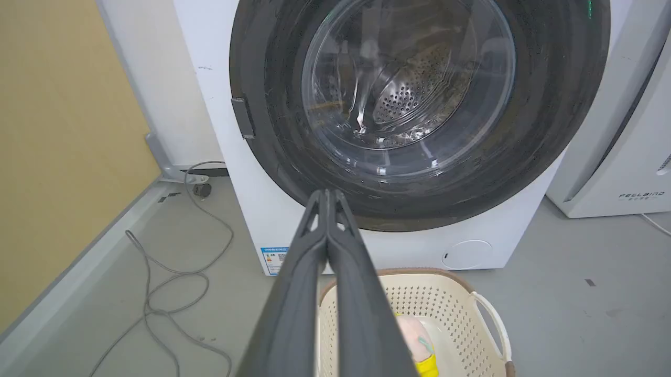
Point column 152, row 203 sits 1.022 meters from the camera.
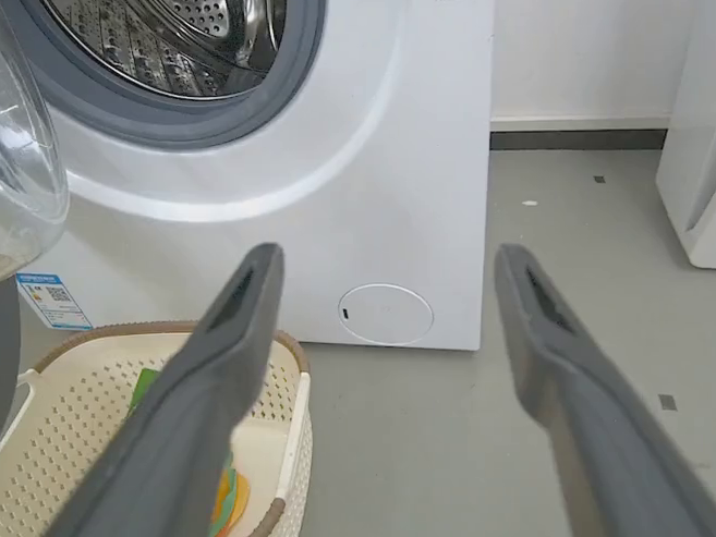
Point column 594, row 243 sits 0.820 meters from the camera.
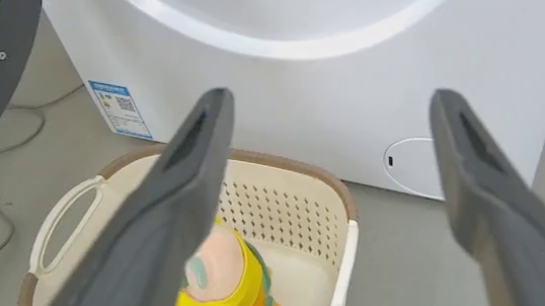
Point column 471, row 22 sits 0.417 meters from the camera.
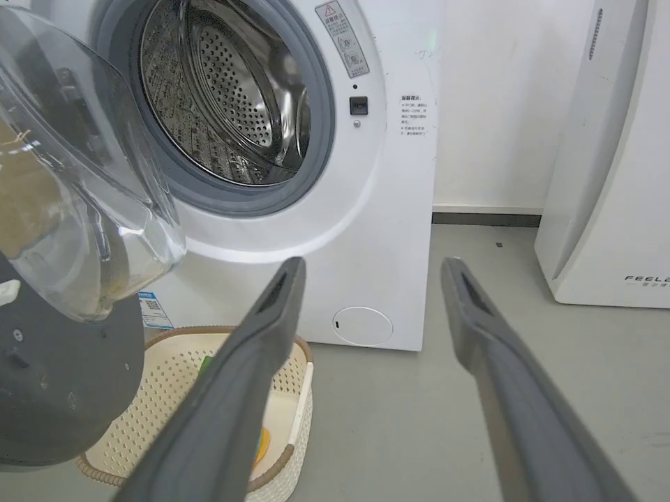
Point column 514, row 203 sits 0.948 meters from the camera.
